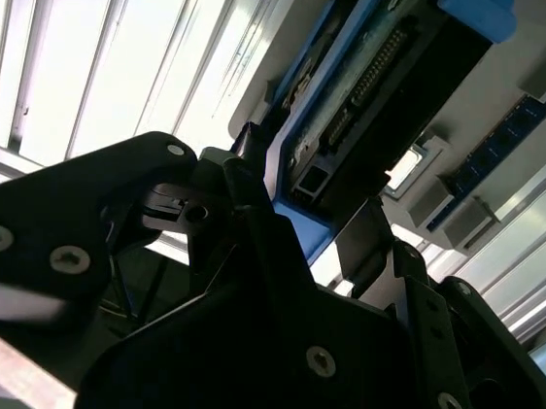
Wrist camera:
Prompt: How far into the scene is the surface at <117, 203>, counting from the camera?
Response: 0.084 m

Prompt: Camera-to-surface at <105, 88> range?
Response: 0.262 m

Prompt: What's the distance between the surface at <17, 29> and the surface at <524, 62>?
Response: 0.318 m

Prompt: Give the depth of the surface at <366, 273> relative to the camera.
Response: 0.119 m

